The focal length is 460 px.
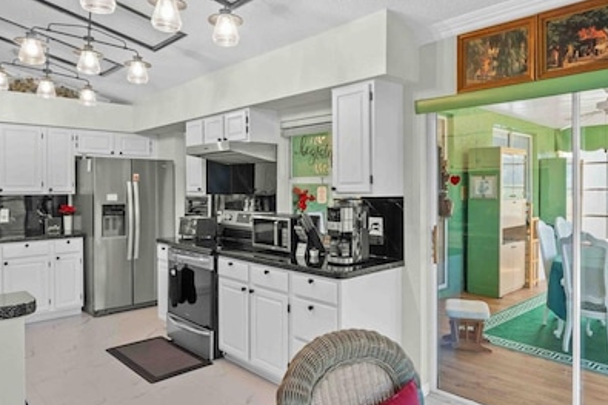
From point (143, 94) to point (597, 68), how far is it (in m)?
5.00

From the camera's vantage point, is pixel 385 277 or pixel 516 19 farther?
pixel 385 277

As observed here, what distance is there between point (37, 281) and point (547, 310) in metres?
5.16

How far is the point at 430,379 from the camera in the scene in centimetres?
336

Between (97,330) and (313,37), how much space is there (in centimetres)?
377

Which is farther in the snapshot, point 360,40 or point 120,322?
point 120,322

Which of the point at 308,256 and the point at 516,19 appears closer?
the point at 516,19

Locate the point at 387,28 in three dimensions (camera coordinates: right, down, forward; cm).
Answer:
(56, -115, 297)

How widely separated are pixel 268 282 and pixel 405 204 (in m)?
1.21

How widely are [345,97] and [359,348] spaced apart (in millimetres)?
2205

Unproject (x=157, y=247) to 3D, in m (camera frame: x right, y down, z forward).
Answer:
(-1.68, 0.51, 5.39)

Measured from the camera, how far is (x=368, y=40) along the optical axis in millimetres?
3057

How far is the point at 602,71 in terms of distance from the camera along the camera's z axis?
7.77 ft

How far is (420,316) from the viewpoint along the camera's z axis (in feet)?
11.0

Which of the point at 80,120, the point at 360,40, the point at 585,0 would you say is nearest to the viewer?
the point at 585,0

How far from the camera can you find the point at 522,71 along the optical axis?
2709 millimetres

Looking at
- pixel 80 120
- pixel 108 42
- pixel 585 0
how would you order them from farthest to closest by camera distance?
pixel 80 120 > pixel 108 42 > pixel 585 0

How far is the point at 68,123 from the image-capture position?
221 inches

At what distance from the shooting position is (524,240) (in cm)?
298

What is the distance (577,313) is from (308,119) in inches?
105

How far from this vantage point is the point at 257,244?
4.13 metres

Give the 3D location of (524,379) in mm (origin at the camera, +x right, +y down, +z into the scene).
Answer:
(1486, 1189, 3014)

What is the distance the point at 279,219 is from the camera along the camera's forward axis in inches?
153
